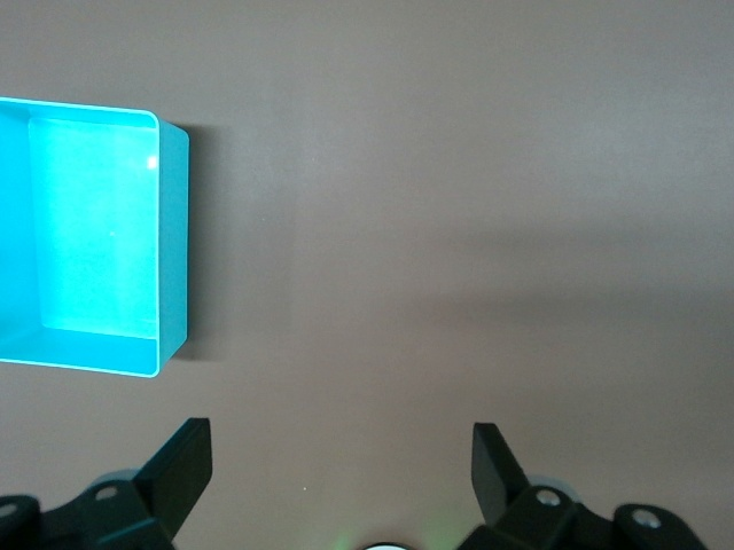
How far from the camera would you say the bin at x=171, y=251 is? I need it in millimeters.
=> 569
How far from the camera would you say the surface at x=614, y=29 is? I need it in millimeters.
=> 547
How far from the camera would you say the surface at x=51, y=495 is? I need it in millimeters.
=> 717
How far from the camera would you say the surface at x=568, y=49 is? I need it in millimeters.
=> 554
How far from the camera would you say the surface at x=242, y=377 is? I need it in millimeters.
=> 662
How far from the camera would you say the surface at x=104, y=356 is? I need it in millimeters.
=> 588
